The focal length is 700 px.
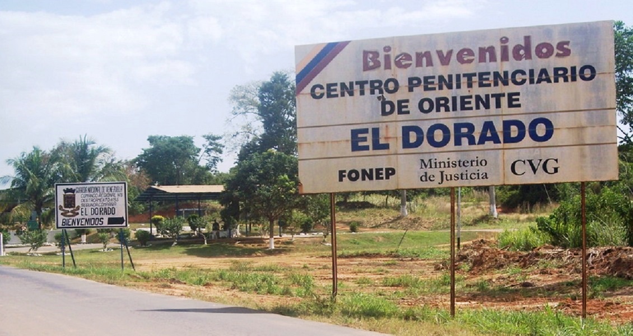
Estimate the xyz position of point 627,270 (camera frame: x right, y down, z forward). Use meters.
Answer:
(7.54, 2.48, 17.09)

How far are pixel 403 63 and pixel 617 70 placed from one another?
40.2m

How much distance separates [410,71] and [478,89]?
1.20 m

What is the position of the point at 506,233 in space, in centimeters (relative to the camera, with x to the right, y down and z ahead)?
(784, 272, 2903)

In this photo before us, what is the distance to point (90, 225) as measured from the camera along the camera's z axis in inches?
953

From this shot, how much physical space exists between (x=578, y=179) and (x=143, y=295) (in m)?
9.24

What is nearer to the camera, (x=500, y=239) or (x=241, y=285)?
(x=241, y=285)

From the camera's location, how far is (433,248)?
1417 inches

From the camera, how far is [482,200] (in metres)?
61.1

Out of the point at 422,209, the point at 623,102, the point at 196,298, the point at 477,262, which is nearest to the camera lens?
the point at 196,298

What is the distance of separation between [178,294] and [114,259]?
19676 mm

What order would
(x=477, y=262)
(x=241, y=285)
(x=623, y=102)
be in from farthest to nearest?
(x=623, y=102)
(x=477, y=262)
(x=241, y=285)

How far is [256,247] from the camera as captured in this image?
1630 inches

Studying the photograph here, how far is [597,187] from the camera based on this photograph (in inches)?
1516

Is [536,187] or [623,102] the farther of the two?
[536,187]

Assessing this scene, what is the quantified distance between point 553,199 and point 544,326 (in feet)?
154

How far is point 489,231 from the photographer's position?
42.8 metres

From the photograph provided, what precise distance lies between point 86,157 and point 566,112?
43.9 m

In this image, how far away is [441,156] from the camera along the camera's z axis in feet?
39.7

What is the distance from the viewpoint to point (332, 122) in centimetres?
1255

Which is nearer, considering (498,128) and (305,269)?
(498,128)

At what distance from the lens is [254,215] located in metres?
42.2

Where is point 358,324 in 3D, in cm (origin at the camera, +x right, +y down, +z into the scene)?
(65, 243, 1094)
